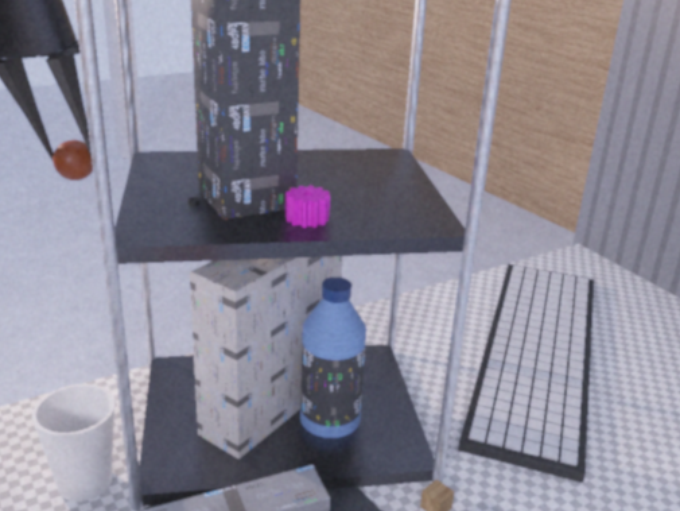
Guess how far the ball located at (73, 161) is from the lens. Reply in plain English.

That's 0.746 m.

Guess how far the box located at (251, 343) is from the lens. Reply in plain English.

That's 0.704 m.

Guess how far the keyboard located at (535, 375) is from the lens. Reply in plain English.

That's 0.900 m.

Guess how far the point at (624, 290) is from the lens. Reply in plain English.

That's 1.124 m.

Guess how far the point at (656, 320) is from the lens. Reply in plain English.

That's 1.052 m.

